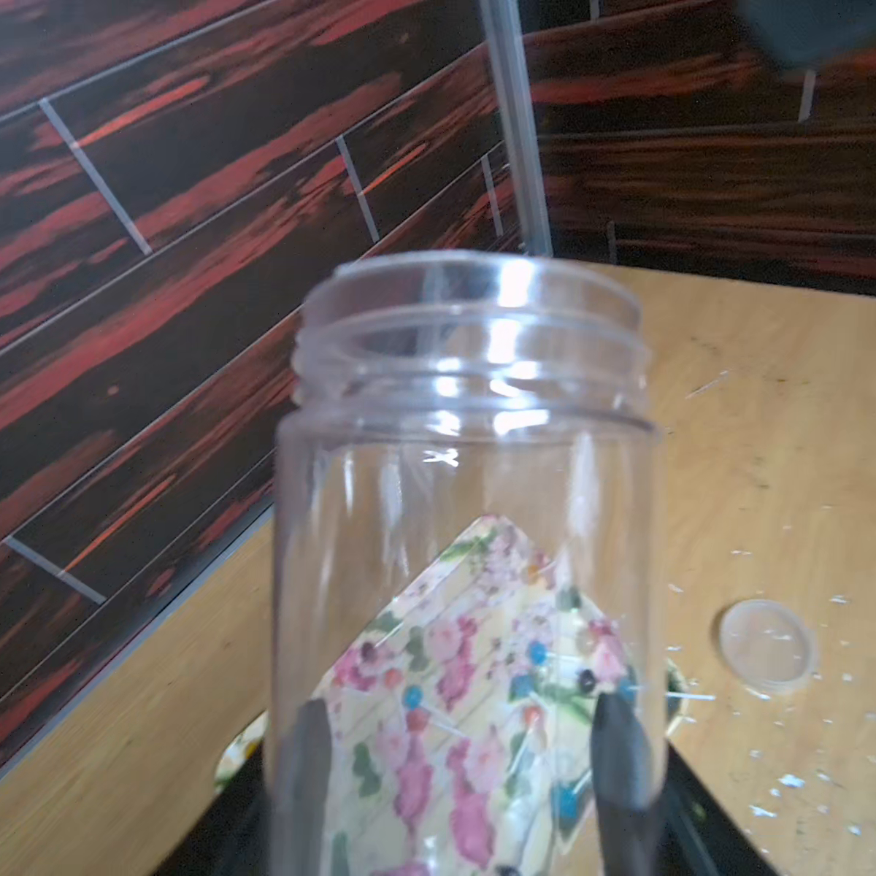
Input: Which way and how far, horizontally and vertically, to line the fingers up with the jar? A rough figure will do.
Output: Right 0.00 metres / up 0.06 metres
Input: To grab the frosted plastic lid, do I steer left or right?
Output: Right
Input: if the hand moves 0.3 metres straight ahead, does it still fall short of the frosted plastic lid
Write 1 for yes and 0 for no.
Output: 0
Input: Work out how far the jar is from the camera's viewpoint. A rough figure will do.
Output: 0.06 metres
